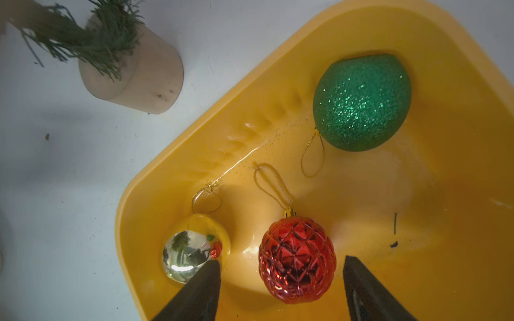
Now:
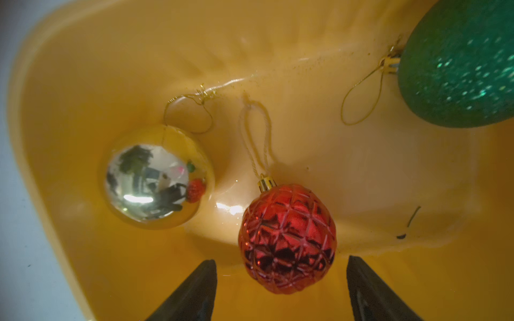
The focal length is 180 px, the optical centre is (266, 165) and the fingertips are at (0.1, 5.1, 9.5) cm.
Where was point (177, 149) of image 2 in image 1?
[201, 228]
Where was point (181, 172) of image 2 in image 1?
[204, 242]
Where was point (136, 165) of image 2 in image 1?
[182, 245]
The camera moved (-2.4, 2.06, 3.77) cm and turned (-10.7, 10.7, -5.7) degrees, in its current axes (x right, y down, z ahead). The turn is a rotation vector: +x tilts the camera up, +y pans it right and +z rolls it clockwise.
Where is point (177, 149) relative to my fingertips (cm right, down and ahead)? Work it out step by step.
In image 1: (201, 228)
Lens distortion: small, but non-square pixels can throw off triangulation
Depth by eye ~ 9.6 cm
Right of the camera = (x - centre x) * depth / focal length = (177 - 266) * 9.6 / 180 = -4.7 cm
Down from the camera = (y - centre y) * depth / focal length = (149 - 165) * 9.6 / 180 = -0.9 cm
From the fingertips = (right, down, depth) - fingertips = (-4.7, -0.9, 9.6) - (0.1, 5.1, 9.5) = (-4.8, -6.0, 0.1) cm
Between the fingers? no
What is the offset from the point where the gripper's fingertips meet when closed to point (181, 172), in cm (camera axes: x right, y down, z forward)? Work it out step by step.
In image 1: (204, 242)
Lens distortion: small, but non-square pixels can throw off triangulation
Depth by eye ~ 9.5 cm
Right of the camera = (x - centre x) * depth / focal length = (181 - 266) * 9.5 / 180 = -4.5 cm
Down from the camera = (y - centre y) * depth / focal length = (172 - 165) * 9.5 / 180 = 0.4 cm
From the fingertips = (right, down, depth) - fingertips = (-4.5, 0.4, 9.5) - (0.1, 5.1, 9.5) = (-4.6, -4.7, 0.0) cm
Between the fingers? no
